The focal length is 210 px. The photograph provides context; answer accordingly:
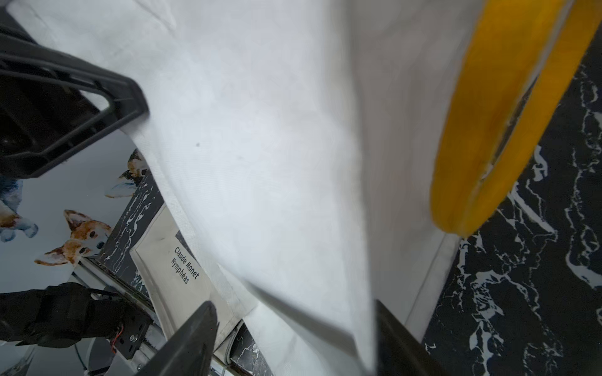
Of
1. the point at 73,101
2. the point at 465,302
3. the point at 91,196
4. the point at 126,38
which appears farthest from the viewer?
the point at 91,196

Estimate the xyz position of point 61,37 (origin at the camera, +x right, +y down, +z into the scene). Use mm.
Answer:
(-110, -68, 100)

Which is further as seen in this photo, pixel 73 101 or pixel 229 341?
pixel 229 341

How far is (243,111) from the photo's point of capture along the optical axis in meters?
0.069

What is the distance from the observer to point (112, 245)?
600 millimetres

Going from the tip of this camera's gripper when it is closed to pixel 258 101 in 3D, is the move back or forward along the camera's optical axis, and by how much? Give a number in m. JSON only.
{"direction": "back", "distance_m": 0.031}

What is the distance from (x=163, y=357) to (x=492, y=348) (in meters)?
0.310

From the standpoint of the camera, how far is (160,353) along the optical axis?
7.1 centimetres

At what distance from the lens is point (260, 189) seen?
0.245 feet

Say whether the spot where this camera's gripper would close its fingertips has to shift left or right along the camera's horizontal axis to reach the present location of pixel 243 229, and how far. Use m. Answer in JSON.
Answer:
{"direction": "left", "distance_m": 0.021}

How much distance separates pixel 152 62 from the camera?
9.2 cm

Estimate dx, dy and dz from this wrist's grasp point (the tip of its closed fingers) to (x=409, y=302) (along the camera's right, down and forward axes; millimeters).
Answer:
(134, 69, 146)

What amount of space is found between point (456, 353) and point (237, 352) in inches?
13.93

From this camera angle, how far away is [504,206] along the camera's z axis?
0.262 meters

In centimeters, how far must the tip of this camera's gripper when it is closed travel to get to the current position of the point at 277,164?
6.5

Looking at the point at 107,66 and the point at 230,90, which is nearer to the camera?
the point at 230,90

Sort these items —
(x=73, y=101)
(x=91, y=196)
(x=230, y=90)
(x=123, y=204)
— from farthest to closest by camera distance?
(x=123, y=204), (x=91, y=196), (x=73, y=101), (x=230, y=90)

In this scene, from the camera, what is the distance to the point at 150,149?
121 millimetres

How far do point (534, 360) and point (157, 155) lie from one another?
1.201 ft

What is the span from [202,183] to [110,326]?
517 millimetres

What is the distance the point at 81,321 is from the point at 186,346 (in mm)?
470

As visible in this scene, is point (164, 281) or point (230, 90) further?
point (164, 281)

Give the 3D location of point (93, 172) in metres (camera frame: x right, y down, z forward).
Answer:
(-0.597, -0.052, 0.632)

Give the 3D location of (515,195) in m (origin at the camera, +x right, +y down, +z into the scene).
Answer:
(0.279, 0.005, 0.262)

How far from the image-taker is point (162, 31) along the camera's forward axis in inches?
3.29

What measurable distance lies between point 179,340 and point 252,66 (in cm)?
9.0

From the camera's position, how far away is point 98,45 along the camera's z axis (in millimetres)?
97
